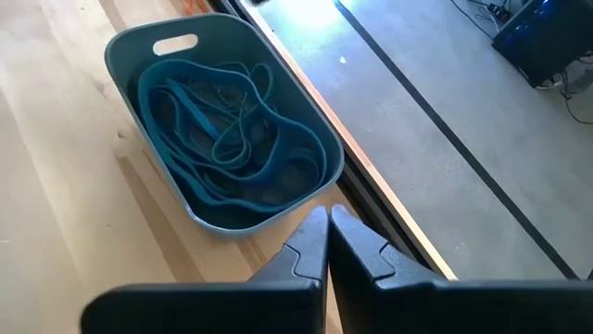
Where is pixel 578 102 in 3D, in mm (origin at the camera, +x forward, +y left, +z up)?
(2181, -2023, 477)

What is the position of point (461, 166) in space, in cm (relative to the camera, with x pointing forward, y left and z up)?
(155.2, -82.8, 0.7)

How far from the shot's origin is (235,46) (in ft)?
0.769

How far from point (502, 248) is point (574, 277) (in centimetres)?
40.6

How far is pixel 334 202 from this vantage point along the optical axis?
245 millimetres

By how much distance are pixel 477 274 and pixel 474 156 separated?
2.102 ft

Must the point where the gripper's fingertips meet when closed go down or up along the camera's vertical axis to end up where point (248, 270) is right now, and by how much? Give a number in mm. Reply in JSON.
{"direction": "down", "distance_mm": 51}

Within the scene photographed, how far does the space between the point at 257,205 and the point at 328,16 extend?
6.203ft

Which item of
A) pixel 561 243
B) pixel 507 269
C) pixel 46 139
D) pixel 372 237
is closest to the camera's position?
pixel 372 237

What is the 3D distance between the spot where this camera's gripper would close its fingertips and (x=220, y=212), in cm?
11.1

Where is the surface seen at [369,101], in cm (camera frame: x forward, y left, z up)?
(157.2, -35.2, 34.5)

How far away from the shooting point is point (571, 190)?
1.716 meters

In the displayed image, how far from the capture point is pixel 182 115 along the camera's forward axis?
8.66 inches

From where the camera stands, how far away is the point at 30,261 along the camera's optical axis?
0.171 meters

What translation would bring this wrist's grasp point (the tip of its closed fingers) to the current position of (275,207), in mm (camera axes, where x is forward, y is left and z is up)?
(85, 27, -7)

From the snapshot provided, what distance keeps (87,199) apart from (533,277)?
173.5 centimetres

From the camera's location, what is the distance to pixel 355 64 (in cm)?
167.9

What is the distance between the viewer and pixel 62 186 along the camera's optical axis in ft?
0.633

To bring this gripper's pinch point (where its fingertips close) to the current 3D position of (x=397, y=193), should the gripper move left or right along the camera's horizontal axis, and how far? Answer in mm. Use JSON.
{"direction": "right", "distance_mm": 421}

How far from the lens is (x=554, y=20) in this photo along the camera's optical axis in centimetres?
191.3

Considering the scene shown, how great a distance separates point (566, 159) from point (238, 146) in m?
2.338

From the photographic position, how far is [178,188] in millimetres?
173

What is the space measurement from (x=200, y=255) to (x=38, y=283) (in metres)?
0.087

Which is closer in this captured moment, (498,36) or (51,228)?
(51,228)

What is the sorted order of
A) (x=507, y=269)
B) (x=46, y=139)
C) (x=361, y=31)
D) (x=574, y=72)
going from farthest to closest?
(x=574, y=72), (x=361, y=31), (x=507, y=269), (x=46, y=139)

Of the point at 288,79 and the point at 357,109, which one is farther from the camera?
the point at 357,109
